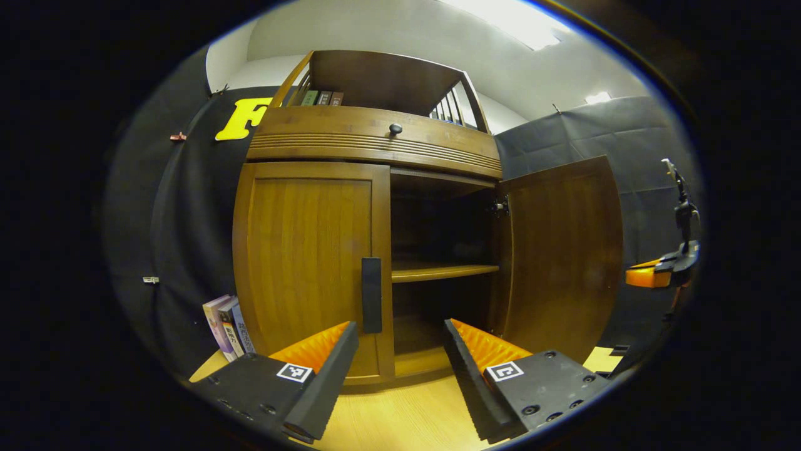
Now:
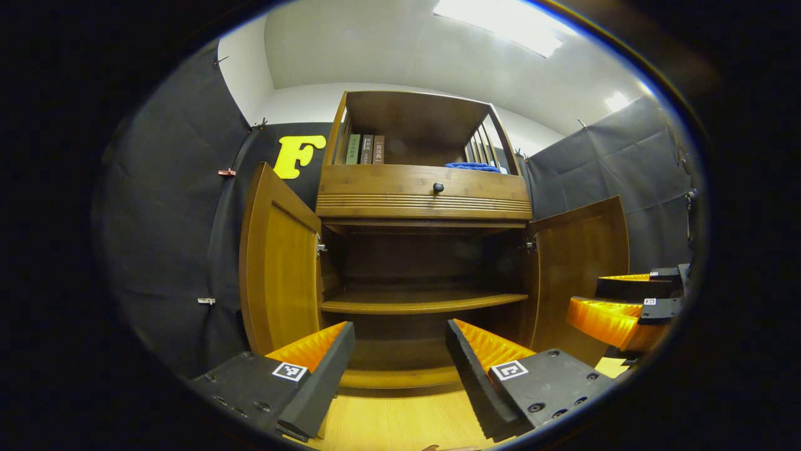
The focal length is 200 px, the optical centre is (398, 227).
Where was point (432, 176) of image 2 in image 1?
[390, 119]
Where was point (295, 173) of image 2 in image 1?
[245, 133]
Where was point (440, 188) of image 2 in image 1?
[398, 130]
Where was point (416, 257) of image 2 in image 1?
hidden
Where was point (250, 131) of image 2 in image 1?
[210, 97]
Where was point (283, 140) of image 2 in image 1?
[239, 103]
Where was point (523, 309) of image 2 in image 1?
[493, 282]
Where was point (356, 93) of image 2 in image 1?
[323, 52]
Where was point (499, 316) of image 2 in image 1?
[463, 292]
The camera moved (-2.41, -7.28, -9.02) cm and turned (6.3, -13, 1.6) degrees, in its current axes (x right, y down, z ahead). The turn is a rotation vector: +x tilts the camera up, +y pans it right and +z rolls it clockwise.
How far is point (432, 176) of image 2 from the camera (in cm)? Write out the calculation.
In image 1: (390, 119)
Lens distortion: too large to triangulate
Depth ≈ 48.1 cm
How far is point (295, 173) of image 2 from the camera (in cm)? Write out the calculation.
In image 1: (245, 133)
Lens distortion: too large to triangulate
Depth ≈ 87.3 cm
